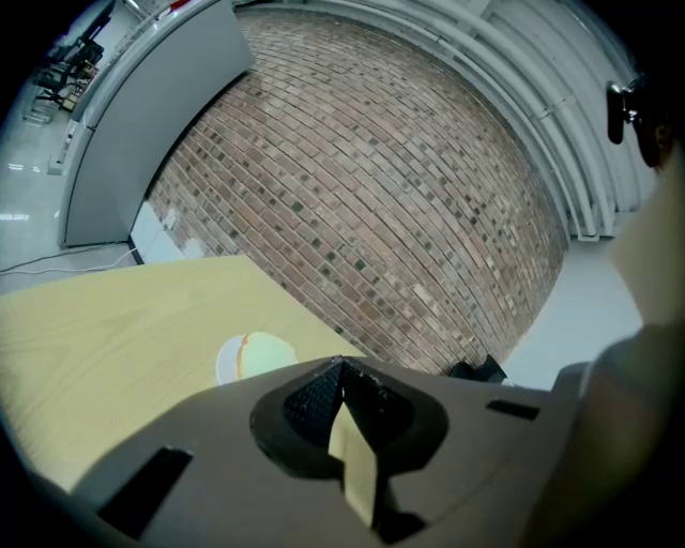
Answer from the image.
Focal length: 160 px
In camera coordinates, the spot at pixel x=268, y=348 has a depth of 10.9 in.
Seen from the camera, the plate at x=223, y=361 lies at a depth of 7.3 in.
The plate at x=223, y=361 and the spot at pixel x=268, y=348 sit about 3.8 in from each other.
The spot at pixel x=445, y=341 has a depth from the camera of 31.9 in.
Measured from the camera, the spot at pixel x=442, y=362 sits behind the spot at pixel x=381, y=239 by 4.5 in.
